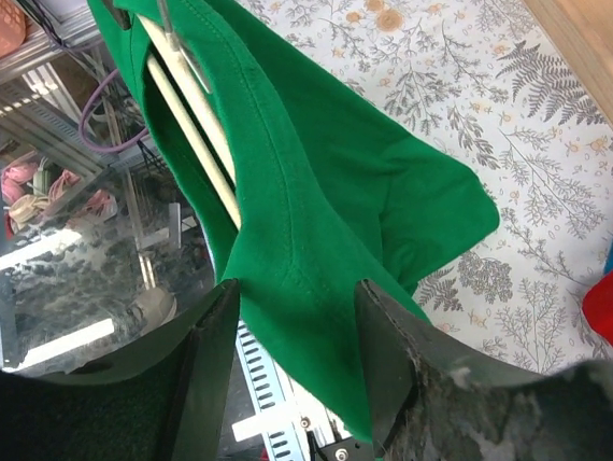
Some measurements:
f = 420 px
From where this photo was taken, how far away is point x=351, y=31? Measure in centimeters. Approximately 64.2 centimeters
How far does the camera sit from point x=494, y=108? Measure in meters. Approximately 0.565 meters
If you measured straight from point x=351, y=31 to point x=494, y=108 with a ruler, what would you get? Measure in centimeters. Approximately 24.3 centimeters
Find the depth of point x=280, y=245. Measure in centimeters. Approximately 15.4 centimeters
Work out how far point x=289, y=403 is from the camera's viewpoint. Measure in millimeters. Approximately 507 millimeters
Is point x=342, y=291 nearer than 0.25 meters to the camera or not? Yes
